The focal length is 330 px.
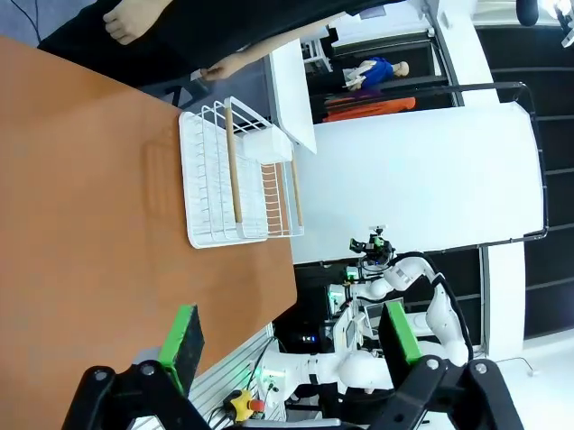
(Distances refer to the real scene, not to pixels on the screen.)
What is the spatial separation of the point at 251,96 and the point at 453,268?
2.92 meters

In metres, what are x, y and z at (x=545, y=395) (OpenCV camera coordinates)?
(2.622, 1.810, 2.173)

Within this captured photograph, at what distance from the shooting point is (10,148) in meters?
0.31

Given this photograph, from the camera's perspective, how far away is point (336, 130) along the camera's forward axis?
1932 millimetres

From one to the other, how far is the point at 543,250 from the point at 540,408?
72.54 inches

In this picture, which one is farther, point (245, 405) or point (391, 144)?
point (391, 144)

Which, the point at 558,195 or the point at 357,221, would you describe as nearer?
the point at 357,221

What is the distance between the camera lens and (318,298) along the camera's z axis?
210.9 centimetres

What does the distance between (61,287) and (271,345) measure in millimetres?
934

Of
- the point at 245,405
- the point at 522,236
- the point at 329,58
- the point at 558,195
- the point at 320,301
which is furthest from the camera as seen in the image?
the point at 329,58

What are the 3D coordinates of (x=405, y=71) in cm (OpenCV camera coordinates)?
(160.3, -194.7, 395.0)

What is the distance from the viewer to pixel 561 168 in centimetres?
290.0

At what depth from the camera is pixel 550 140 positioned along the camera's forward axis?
2940 millimetres

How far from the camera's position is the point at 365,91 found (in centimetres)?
357.9

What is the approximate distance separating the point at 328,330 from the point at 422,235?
889 mm

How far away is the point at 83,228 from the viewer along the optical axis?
0.42 m

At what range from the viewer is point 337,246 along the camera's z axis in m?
1.92

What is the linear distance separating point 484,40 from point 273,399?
4463 millimetres

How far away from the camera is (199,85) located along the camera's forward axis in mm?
1606

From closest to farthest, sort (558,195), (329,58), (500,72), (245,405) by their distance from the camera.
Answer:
(245,405), (558,195), (500,72), (329,58)

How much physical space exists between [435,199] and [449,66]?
2704 mm

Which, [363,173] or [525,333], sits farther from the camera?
[525,333]

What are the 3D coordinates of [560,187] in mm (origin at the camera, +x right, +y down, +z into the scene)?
(3242, -350, 2914)
